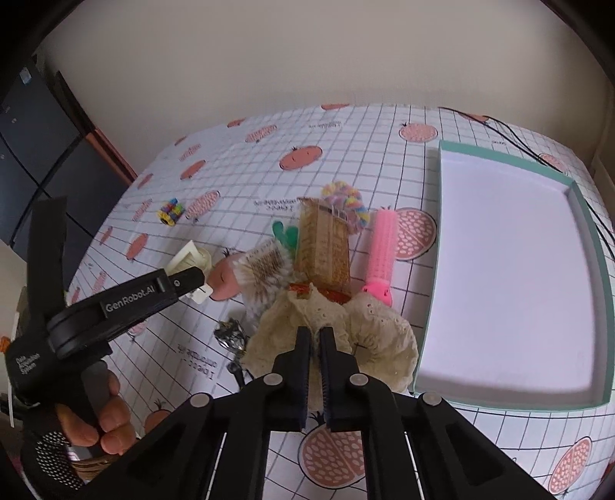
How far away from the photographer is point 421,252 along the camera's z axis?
0.211m

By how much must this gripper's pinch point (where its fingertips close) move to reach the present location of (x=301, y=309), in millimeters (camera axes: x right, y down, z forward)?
(-8, -13, 19)

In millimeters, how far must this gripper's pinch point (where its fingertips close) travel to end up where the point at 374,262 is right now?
92

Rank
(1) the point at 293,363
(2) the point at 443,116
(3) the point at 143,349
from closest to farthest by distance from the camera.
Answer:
(1) the point at 293,363
(3) the point at 143,349
(2) the point at 443,116

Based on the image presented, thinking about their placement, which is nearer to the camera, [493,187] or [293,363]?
[293,363]

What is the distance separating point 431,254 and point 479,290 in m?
0.058

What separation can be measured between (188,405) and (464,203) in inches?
11.43

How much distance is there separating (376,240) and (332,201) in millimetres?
54

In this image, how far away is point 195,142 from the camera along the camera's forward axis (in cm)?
57.6

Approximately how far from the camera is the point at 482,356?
14.6 centimetres

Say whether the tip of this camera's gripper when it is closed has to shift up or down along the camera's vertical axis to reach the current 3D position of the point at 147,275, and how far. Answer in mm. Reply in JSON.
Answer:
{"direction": "up", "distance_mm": 34}

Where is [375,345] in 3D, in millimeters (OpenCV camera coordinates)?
(42, 49, 147)

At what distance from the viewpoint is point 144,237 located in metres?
0.389

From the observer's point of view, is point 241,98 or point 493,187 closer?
point 493,187

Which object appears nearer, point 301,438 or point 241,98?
point 301,438

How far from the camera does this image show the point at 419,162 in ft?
0.891

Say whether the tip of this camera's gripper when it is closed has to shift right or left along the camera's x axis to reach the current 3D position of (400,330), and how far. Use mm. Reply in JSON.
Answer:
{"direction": "right", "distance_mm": 58}

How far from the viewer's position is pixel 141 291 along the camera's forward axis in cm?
10.5

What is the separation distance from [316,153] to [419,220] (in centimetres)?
20.3

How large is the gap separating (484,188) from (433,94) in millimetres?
290

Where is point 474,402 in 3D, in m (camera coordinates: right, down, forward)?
(0.128, 0.103, 0.131)

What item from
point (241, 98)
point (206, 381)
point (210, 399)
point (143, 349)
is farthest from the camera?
point (241, 98)

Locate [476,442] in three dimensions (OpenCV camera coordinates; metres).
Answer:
(0.046, 0.048, 0.041)

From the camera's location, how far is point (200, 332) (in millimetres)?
239

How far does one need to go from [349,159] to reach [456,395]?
12.30 inches

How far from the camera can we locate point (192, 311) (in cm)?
25.7

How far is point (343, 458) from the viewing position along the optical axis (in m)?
0.142
